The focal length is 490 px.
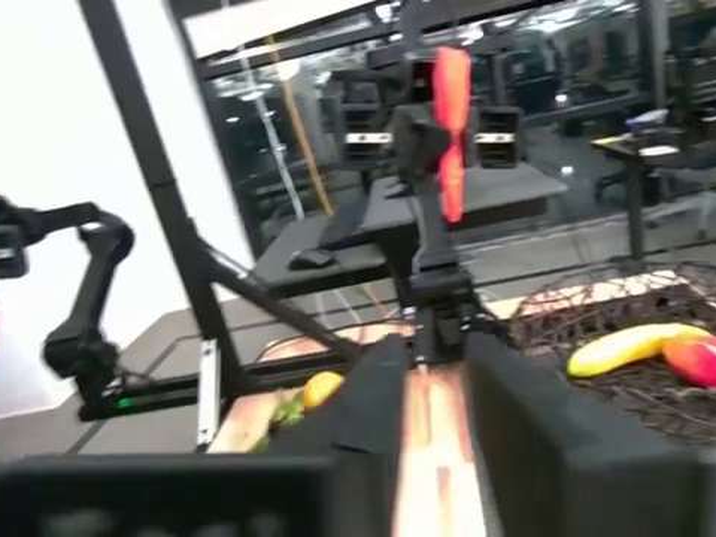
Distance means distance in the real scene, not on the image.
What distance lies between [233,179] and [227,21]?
1.14m

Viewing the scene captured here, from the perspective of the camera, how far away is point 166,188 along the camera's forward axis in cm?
70.6

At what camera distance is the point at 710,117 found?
1.90 metres

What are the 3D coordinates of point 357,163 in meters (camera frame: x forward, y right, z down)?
(0.482, 0.000, -0.104)

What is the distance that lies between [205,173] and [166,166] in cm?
319.0

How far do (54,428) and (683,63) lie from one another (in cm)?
360.0

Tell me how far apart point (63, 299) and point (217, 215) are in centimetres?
121.8

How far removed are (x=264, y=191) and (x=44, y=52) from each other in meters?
1.60

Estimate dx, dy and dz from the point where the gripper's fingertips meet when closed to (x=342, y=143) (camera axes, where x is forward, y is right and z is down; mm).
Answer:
(366, -34, -140)

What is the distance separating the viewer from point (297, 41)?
11.697 ft

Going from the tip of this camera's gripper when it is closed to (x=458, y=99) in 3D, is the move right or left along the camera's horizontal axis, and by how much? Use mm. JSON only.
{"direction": "right", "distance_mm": 82}

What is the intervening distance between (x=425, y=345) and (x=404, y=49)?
420mm

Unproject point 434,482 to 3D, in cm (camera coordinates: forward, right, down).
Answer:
(52.0, 8.4, 23.3)

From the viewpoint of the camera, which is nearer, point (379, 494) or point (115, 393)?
point (379, 494)

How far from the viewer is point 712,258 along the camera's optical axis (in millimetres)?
2634

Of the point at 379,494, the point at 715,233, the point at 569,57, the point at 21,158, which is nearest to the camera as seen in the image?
the point at 379,494

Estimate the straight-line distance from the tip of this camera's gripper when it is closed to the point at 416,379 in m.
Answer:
0.64

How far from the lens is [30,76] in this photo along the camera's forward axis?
2.69 metres

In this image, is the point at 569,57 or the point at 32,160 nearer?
the point at 32,160

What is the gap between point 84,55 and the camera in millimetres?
2930

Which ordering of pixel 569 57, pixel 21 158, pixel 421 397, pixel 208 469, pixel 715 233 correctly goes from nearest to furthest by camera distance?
pixel 208 469
pixel 421 397
pixel 21 158
pixel 715 233
pixel 569 57

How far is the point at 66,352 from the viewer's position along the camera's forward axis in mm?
786

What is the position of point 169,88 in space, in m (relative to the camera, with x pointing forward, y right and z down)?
(3.469, -1.309, -1.256)

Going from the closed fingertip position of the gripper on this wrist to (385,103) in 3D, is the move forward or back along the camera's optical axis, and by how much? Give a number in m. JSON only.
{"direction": "forward", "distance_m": 0.434}

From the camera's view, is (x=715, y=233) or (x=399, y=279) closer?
(x=399, y=279)

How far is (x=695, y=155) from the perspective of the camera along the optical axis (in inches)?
79.66

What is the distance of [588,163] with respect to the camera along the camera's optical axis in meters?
3.54
